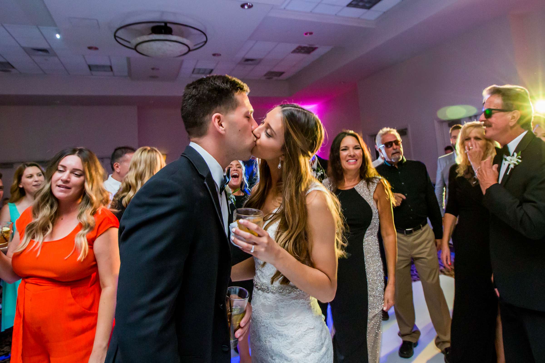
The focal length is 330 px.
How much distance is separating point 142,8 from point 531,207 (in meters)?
5.46

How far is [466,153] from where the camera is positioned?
257 cm

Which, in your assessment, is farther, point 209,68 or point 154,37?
point 209,68

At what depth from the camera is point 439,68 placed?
681 centimetres

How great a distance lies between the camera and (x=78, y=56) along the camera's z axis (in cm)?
751

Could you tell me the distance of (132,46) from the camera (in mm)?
6223

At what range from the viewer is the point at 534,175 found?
6.15 ft

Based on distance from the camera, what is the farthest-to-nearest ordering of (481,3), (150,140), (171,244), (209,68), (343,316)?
1. (150,140)
2. (209,68)
3. (481,3)
4. (343,316)
5. (171,244)

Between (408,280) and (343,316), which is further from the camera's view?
(408,280)

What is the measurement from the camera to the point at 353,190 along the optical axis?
2619mm

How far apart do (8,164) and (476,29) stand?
12202mm

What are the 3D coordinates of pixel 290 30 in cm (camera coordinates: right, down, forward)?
(35, -300, 666)

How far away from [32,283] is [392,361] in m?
2.68

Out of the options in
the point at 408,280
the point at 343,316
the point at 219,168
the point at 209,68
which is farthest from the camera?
the point at 209,68

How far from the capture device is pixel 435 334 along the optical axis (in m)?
3.22

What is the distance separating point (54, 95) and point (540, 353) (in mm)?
10866

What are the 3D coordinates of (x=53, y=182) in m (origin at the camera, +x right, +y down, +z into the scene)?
(-1.23, 0.00, 1.87)

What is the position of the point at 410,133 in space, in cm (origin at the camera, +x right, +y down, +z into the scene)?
(315, -109, 766)

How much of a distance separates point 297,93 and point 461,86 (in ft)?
16.6

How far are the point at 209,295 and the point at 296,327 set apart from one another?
63 centimetres

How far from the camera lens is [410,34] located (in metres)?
6.26

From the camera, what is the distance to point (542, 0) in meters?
5.04
